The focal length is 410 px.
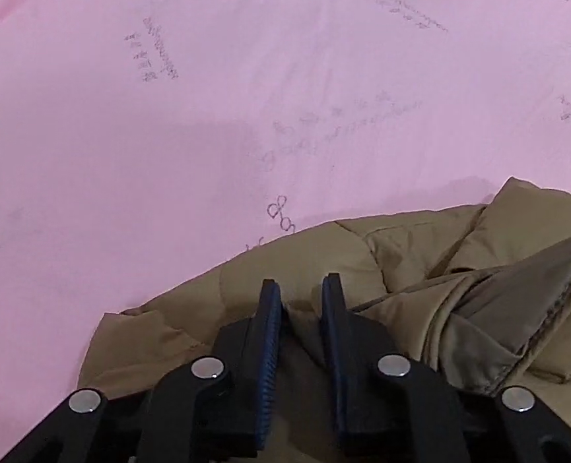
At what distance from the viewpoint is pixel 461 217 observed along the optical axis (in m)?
0.164

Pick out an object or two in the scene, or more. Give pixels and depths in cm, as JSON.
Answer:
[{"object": "pink sheet", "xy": [235, 86], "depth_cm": 24.6}]

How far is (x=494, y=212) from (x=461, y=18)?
0.254 meters

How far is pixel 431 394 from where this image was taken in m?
0.070

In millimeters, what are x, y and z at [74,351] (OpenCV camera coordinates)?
(-88, 52, 148)

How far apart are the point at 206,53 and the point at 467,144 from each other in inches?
7.46

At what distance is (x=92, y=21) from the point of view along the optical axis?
11.74 inches

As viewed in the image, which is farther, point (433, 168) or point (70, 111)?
point (70, 111)

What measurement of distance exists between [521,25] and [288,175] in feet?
0.977

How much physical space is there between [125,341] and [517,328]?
0.414 feet

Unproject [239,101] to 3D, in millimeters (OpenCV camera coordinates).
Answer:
(-28, -79, 238)

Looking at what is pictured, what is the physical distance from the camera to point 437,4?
32.3 centimetres

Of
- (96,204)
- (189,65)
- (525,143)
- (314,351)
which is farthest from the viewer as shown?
(189,65)

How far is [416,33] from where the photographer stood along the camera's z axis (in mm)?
291

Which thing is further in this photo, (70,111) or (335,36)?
(335,36)

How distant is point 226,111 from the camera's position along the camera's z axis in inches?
9.15

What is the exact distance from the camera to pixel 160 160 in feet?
0.687

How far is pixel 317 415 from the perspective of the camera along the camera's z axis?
98 millimetres
